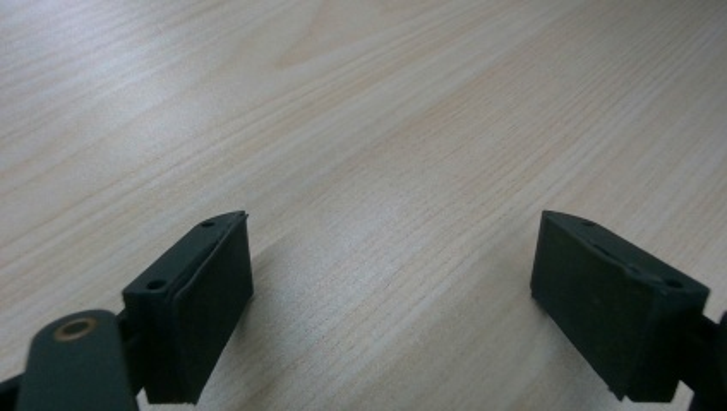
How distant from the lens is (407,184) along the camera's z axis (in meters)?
0.124

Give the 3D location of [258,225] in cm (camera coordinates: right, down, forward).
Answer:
(-3.3, 0.6, 11.5)

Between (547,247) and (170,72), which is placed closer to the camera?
(547,247)

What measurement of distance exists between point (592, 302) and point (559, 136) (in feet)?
0.266

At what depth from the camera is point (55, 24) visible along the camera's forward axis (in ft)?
0.519

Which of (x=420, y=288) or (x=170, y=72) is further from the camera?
(x=170, y=72)

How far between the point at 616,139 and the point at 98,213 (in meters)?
0.179

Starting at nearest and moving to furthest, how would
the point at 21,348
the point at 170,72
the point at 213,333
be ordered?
1. the point at 213,333
2. the point at 21,348
3. the point at 170,72

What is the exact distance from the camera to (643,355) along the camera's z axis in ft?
0.207

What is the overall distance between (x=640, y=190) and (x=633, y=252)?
0.232 ft

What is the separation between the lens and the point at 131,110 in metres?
0.136

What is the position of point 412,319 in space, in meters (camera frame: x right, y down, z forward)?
(0.013, 0.031, 0.102)

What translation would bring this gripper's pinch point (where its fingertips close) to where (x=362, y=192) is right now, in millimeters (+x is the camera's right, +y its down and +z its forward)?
(-10, -12, 8)

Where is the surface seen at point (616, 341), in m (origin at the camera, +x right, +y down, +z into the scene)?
(0.046, 0.025, 0.068)

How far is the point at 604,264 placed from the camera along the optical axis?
7.0 cm

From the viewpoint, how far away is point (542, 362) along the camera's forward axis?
0.321 feet

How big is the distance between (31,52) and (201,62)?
69mm

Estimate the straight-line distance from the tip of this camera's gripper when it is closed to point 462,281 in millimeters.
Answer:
25

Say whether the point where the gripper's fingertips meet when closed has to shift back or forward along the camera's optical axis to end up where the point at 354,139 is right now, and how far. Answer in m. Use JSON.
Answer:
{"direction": "forward", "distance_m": 0.019}

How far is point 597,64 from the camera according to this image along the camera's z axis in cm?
15.5

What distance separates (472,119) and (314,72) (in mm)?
64

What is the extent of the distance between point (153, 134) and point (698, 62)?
0.221 meters

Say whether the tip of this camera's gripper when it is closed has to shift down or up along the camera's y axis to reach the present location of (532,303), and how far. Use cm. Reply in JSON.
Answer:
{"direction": "down", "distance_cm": 2.1}

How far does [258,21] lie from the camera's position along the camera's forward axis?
0.163 m

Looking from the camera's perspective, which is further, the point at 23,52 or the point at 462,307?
the point at 23,52

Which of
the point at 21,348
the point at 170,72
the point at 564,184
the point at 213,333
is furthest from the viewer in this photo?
the point at 170,72

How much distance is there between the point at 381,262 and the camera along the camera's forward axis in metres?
0.110
